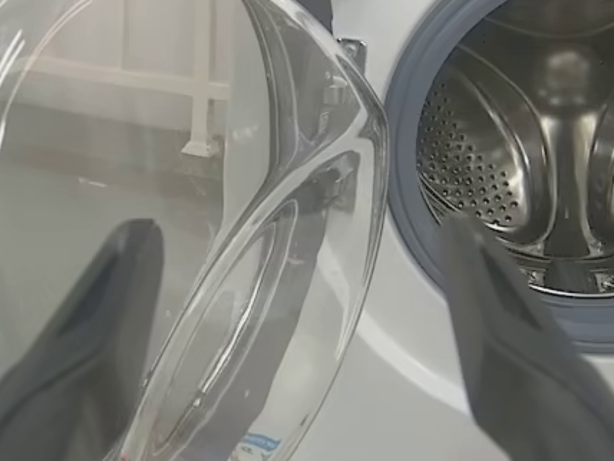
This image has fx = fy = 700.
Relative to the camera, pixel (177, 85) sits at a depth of 33.0cm.
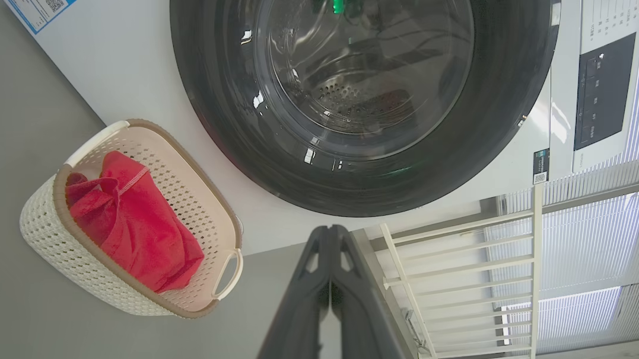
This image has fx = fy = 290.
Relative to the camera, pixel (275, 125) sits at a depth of 48.5cm.
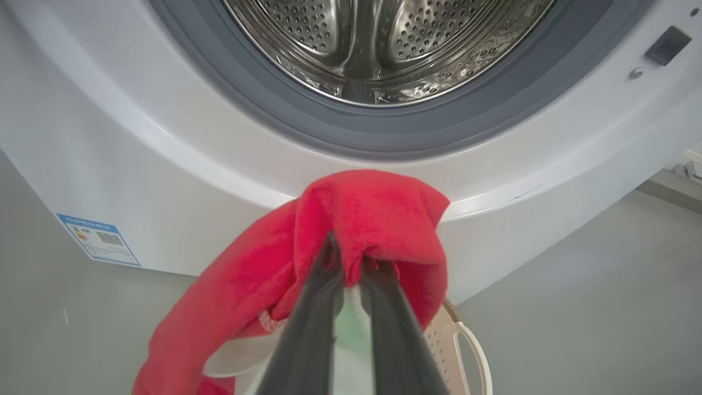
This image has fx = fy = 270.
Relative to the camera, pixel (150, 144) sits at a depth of 22.3cm.
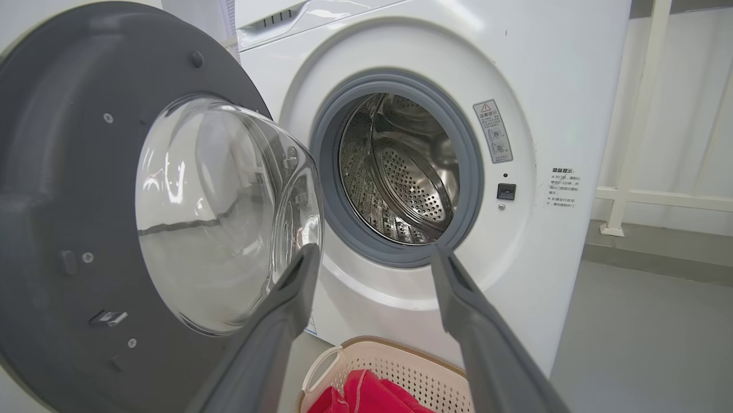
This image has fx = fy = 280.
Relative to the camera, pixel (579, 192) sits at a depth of 32.4cm.
